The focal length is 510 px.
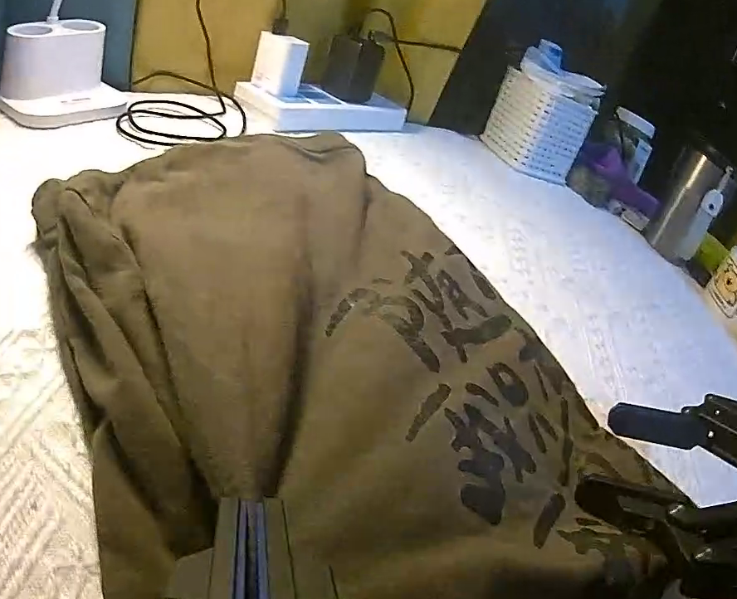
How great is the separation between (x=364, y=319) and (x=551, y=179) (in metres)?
0.51

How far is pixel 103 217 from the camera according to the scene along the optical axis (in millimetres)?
217

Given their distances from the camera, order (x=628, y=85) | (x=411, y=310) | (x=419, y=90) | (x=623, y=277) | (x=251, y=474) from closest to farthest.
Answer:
1. (x=251, y=474)
2. (x=411, y=310)
3. (x=623, y=277)
4. (x=419, y=90)
5. (x=628, y=85)

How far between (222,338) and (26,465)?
0.09 metres

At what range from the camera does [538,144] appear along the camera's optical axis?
0.59 meters

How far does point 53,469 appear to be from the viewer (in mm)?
140

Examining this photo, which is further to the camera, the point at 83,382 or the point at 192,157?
the point at 192,157

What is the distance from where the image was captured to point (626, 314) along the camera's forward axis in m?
0.42

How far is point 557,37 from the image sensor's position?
1.834ft

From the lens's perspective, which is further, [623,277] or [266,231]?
[623,277]

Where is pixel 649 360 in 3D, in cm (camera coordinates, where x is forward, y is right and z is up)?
(37.6, 23.6, -3.9)

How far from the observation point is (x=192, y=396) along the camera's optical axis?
15.9 centimetres

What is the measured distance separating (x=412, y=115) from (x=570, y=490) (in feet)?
1.67

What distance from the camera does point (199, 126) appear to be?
0.40m

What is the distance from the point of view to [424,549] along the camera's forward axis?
0.487ft

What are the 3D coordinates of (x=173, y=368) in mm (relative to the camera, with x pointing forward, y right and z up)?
(165, -67, -23)

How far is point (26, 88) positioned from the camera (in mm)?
327

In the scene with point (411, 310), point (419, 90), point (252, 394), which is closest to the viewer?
point (252, 394)

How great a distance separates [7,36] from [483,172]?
488mm

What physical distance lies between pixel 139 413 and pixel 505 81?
611 mm

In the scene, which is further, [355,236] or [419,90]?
[419,90]

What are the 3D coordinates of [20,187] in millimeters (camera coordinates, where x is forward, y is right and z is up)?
(253, -205, 78)

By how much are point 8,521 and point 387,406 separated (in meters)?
0.14
